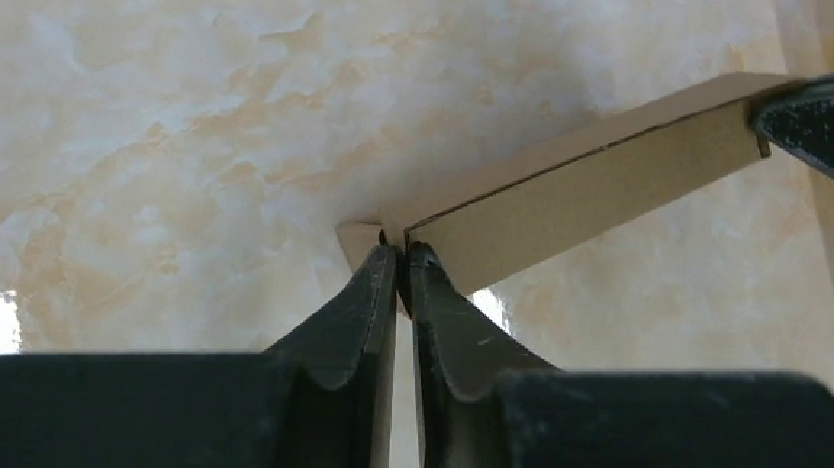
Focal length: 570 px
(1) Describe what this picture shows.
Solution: A dark gripper at the bottom holds one end of a folded brown cardboard piece above a glossy, marble-patterned surface, while another dark object touches its far end at the right.
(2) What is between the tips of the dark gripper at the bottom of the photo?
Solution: The end of a brown cardboard piece is between the gripper's tips.
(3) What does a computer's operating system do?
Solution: It manages the computer's hardware and lets other programs run on it.
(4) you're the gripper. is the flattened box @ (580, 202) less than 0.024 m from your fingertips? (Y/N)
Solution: N.
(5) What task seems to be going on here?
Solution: Handling or folding a cardboard box
